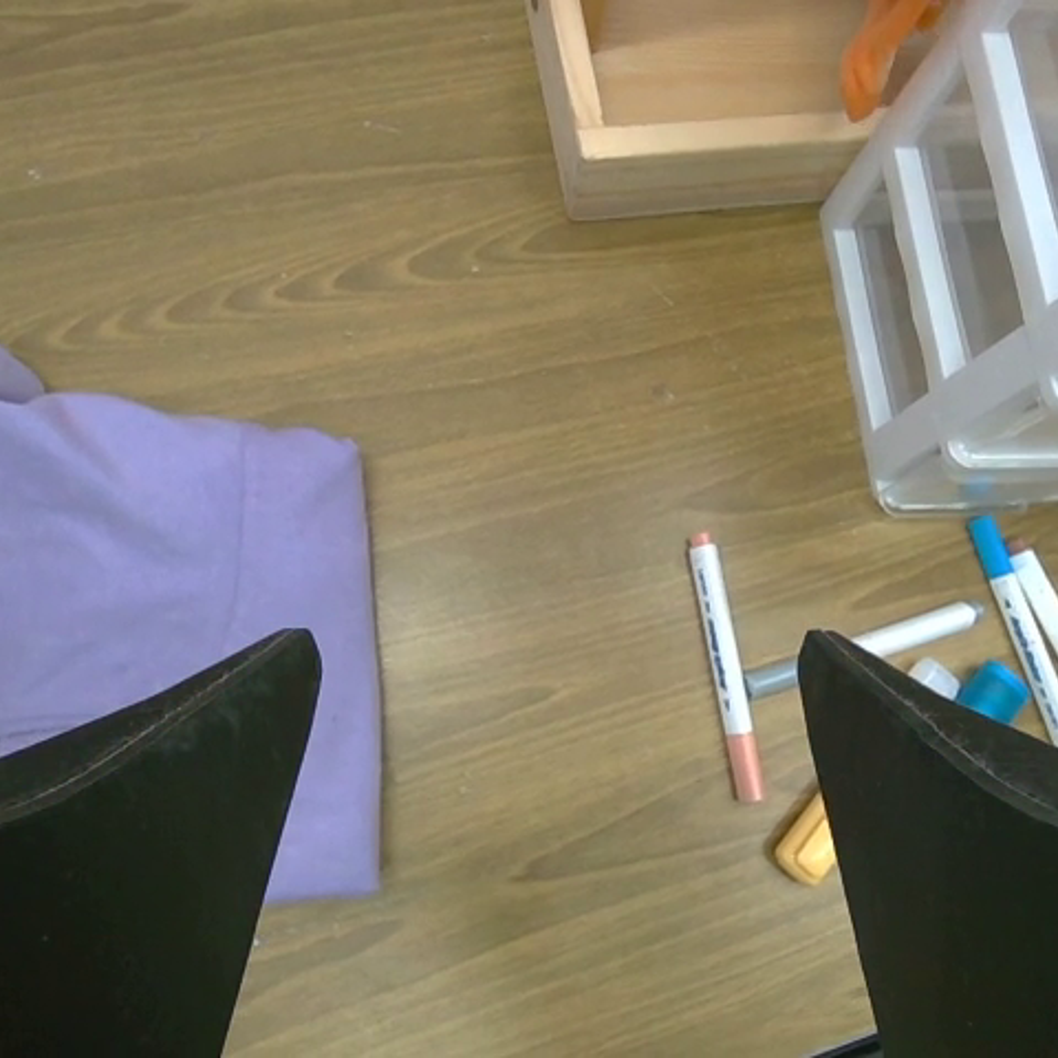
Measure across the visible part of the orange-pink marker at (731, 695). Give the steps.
Actual size: about 12.2 cm
Edges: (700, 534), (752, 802)
Size in the image = sqrt((752 - 700)^2 + (802 - 534)^2) = 273 px
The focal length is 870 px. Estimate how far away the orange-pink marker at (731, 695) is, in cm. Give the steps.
Distance from the camera = focal length * actual size / size in the image = 870 * 12.2 / 273 = 38.9 cm
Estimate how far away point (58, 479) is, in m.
0.328
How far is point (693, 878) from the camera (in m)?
0.376
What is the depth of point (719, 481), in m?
0.416
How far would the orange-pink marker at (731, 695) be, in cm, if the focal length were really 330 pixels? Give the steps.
Distance from the camera = focal length * actual size / size in the image = 330 * 12.2 / 273 = 14.7 cm
